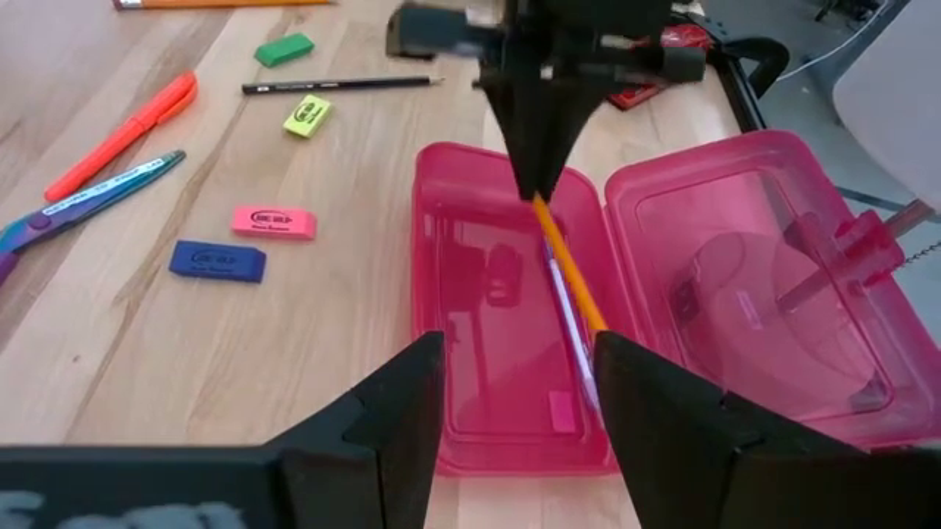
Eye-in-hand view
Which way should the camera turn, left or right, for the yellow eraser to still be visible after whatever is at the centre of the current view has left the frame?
left

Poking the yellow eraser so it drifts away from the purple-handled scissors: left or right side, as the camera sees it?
left

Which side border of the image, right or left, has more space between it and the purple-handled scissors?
right

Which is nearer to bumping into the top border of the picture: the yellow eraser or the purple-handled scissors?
the yellow eraser

